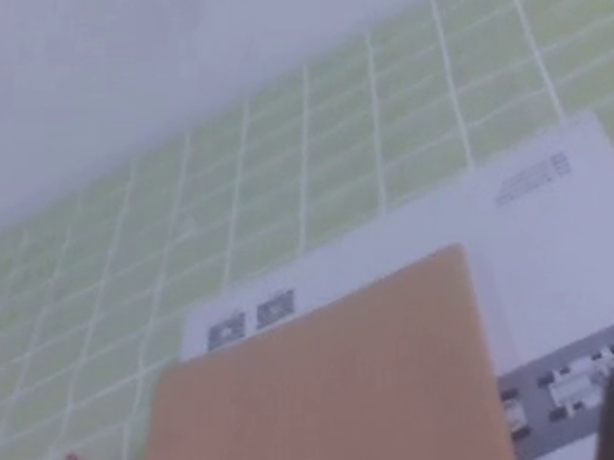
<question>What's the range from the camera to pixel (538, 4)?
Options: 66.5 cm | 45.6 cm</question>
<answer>66.5 cm</answer>
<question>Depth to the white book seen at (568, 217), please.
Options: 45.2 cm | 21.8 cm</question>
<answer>45.2 cm</answer>
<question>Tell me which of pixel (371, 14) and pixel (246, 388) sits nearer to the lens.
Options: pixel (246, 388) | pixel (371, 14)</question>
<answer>pixel (246, 388)</answer>
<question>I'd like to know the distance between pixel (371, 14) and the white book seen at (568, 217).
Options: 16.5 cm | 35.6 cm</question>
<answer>35.6 cm</answer>
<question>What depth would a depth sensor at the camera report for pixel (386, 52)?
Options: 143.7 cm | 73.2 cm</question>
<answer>73.2 cm</answer>
